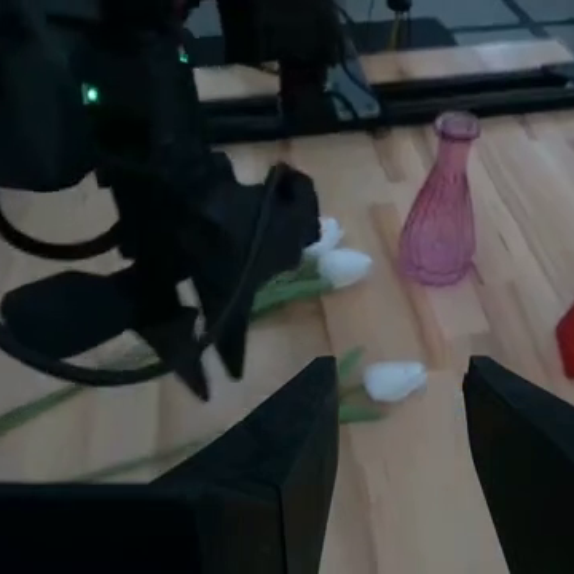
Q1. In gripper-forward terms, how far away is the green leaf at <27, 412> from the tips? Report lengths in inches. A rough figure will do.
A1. 9 in.

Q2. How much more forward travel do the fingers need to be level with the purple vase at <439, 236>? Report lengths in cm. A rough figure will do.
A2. 33 cm.

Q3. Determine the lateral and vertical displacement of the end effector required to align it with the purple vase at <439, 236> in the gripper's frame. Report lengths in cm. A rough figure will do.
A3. 6 cm right, 6 cm down.

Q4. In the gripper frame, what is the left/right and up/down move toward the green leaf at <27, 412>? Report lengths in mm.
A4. 255 mm left, 162 mm down.

